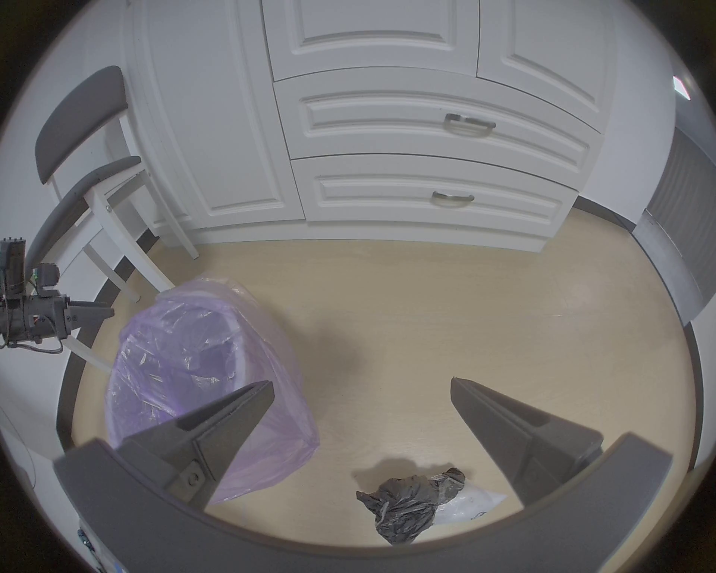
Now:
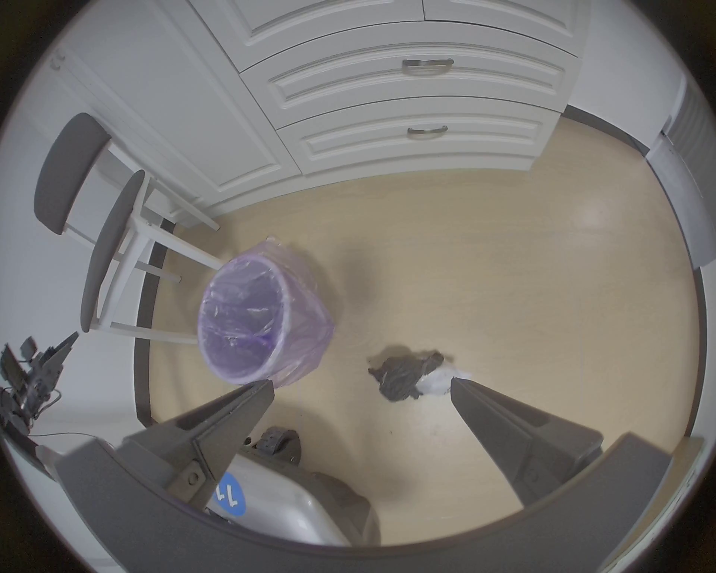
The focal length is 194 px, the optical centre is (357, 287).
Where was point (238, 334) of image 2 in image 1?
[161, 405]
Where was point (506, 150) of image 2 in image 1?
[524, 229]
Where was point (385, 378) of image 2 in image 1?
[385, 512]
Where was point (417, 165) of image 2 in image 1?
[432, 235]
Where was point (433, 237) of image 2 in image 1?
[449, 317]
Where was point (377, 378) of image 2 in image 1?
[371, 508]
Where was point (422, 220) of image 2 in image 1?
[437, 296]
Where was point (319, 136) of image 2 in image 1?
[336, 179]
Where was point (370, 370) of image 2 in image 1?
[360, 494]
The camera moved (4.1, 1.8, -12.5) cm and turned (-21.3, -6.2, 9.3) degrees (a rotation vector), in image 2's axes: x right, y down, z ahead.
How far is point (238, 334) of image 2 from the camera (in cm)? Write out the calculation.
In image 1: (161, 405)
Lens distortion: too large to triangulate
Depth by eye ≈ 35.7 cm
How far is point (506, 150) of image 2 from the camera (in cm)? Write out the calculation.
In image 1: (524, 229)
Lens distortion: too large to triangulate
Depth by eye ≈ 42.1 cm
